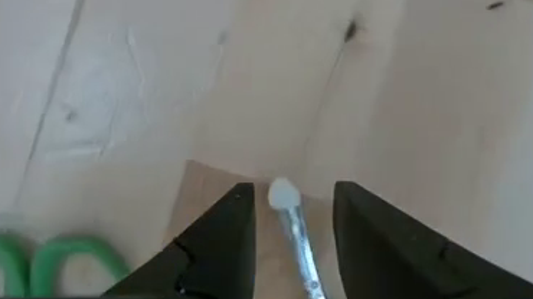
(1) If the robot picked up the silver ferrule, which way would it have to carry it in the image to reach the green-handled plastic scissors, down or up?
Solution: Down
(2) I need the silver ferrule at the green-handled plastic scissors. Do I move it left or right in the picture?
Solution: Left
